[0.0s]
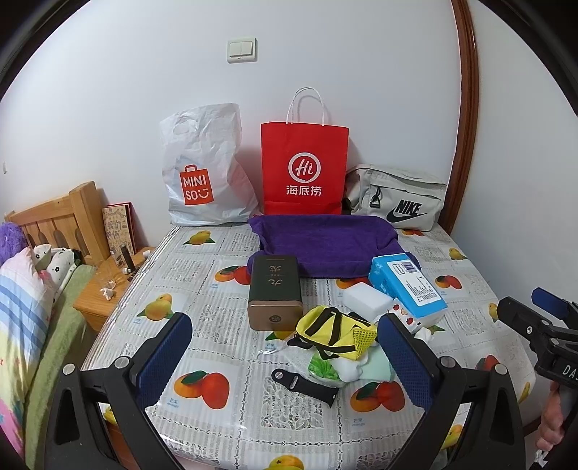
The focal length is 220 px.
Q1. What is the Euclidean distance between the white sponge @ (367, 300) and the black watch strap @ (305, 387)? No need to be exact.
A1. ~17 cm

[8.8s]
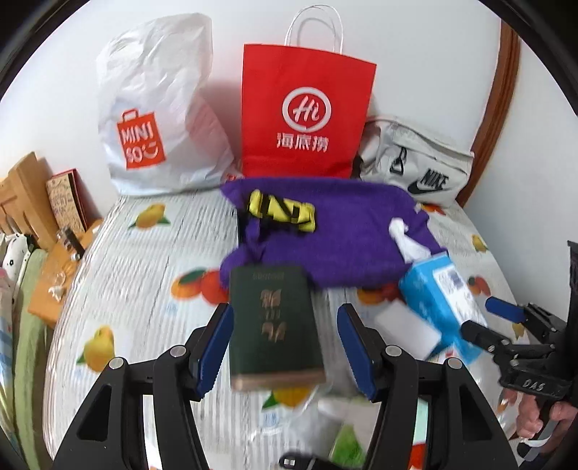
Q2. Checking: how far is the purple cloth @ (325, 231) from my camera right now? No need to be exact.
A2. ~35 cm

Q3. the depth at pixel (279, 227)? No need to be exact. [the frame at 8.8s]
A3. ~34 cm

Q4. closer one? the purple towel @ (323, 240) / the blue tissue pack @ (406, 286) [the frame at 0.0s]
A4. The blue tissue pack

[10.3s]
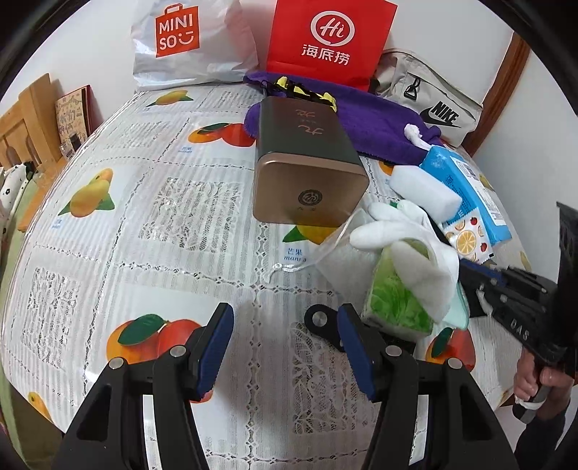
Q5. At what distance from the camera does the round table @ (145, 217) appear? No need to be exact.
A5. ~16 cm

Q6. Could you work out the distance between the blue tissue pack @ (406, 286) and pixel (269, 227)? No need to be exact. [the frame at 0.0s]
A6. ~36 cm

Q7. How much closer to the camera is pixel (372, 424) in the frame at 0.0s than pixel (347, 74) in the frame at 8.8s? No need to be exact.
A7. 7 cm

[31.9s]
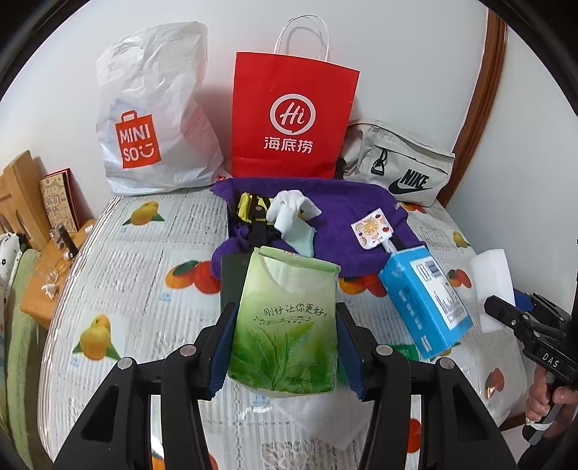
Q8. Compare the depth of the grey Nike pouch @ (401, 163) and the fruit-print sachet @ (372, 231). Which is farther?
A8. The grey Nike pouch

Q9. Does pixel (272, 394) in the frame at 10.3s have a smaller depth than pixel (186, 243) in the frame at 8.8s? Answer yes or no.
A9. Yes

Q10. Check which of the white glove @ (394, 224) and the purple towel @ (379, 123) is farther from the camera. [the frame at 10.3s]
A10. The purple towel

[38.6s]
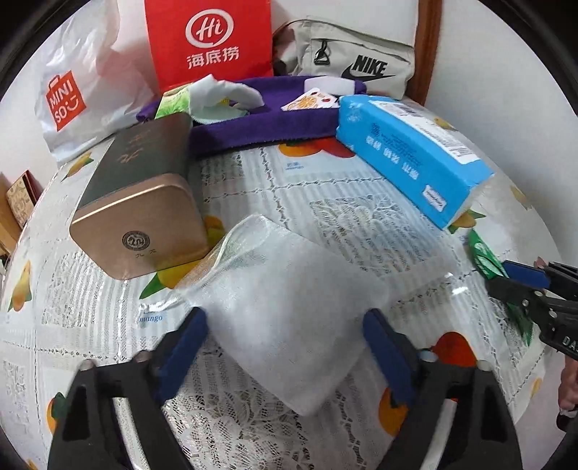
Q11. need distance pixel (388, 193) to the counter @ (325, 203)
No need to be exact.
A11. ~6 cm

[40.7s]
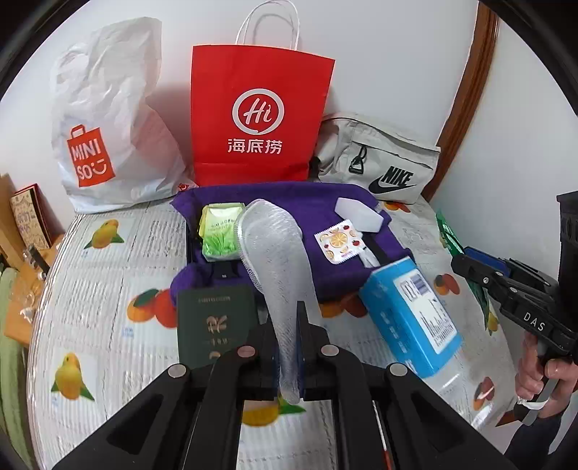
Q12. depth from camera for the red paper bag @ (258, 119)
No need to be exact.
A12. ~32 cm

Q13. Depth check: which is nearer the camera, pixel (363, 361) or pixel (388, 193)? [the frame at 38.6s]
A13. Pixel (363, 361)

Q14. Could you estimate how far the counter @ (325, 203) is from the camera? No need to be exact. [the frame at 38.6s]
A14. ~17 cm

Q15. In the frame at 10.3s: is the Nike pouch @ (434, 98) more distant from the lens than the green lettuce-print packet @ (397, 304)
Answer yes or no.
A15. Yes

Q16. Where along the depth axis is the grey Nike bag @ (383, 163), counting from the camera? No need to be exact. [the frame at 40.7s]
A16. ~41 cm

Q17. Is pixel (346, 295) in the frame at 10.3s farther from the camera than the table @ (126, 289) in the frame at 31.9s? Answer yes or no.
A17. No

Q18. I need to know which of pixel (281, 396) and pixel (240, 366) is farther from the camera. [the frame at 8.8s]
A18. Pixel (281, 396)

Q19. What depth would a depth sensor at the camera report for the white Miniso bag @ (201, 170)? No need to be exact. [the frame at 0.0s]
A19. ~48 cm

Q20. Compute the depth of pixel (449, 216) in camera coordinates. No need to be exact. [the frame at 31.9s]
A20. ~54 cm

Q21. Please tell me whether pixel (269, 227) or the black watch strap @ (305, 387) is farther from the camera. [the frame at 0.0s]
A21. Pixel (269, 227)

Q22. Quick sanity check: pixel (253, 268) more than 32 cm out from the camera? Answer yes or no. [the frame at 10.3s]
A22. No

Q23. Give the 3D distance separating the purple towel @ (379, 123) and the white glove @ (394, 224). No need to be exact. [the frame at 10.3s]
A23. ~31 cm

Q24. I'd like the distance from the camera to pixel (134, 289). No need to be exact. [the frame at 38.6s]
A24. ~12 cm

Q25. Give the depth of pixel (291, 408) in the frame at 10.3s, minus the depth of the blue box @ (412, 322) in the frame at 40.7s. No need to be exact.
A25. -11 cm

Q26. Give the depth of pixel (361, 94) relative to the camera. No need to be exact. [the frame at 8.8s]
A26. ~30 cm

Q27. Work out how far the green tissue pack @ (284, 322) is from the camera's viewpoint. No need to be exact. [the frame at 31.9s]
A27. ~10 cm

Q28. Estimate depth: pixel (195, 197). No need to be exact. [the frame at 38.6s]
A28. ~12 cm

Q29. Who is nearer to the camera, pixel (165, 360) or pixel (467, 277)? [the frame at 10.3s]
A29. Pixel (165, 360)

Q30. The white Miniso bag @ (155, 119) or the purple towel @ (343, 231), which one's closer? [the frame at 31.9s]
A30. The white Miniso bag

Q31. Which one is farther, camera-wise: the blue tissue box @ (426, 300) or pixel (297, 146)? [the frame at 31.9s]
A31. Pixel (297, 146)

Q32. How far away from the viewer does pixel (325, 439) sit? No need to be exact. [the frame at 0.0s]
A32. ~20 cm

